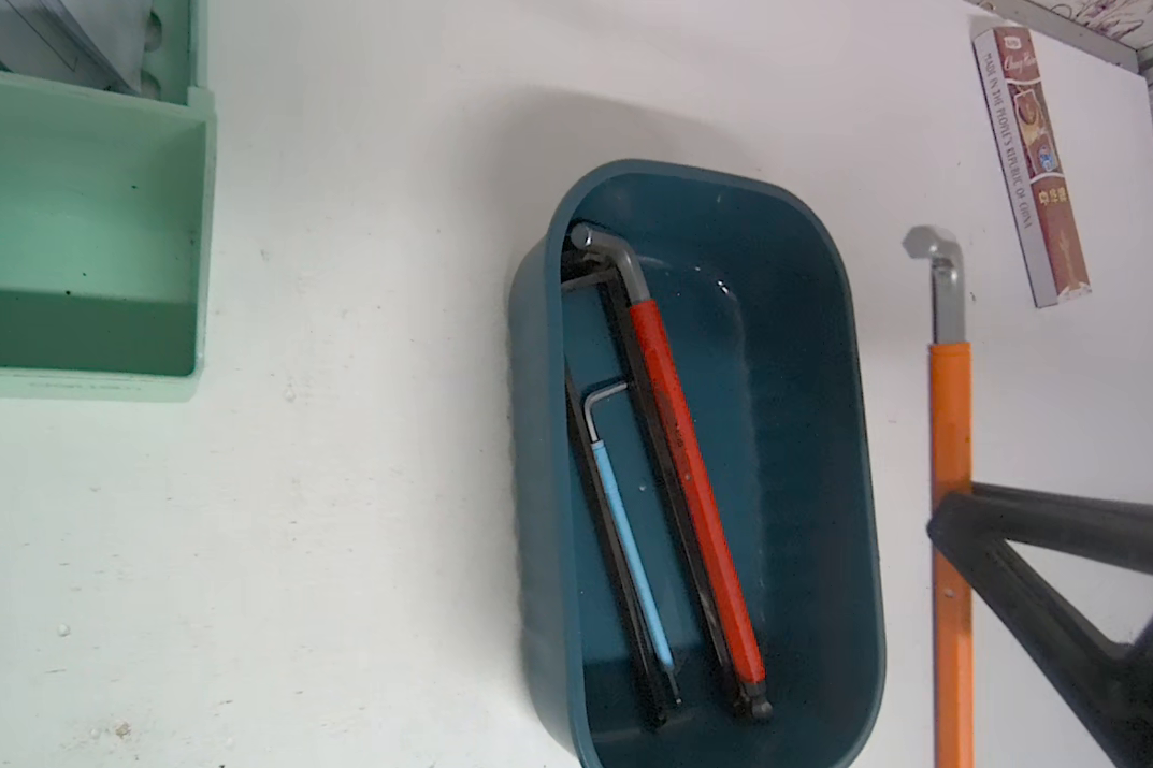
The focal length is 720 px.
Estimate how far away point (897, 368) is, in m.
0.457
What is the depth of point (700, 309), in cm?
38.5
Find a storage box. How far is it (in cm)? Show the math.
Location: (1041, 203)
Edges: (998, 27), (1064, 299)
Apparent size = √((1064 − 998)² + (299 − 27)²) = 280 px
Actual size ≈ 19.3 cm
Depth = focal length × actual size / apparent size = 720 × 19.3 / 280 = 49.6 cm
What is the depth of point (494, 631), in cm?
31.7
